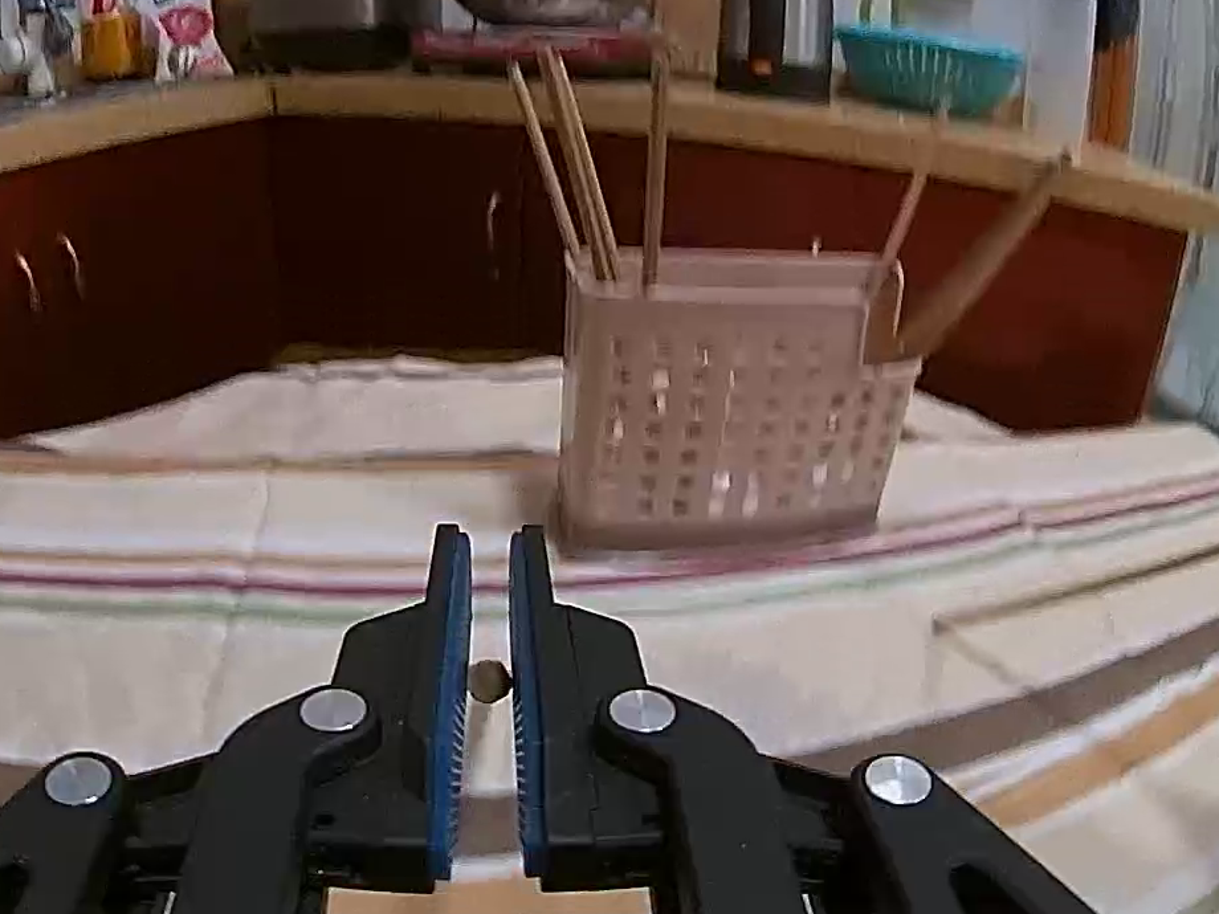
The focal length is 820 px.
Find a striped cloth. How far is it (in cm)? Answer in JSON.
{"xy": [52, 616], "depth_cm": 33.9}
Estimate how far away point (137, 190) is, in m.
0.820
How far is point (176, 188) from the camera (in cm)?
87.6
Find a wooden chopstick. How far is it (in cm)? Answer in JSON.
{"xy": [574, 252], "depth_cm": 38.9}
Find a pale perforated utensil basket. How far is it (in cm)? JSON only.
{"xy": [729, 407], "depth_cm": 37.1}
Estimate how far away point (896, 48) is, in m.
0.912
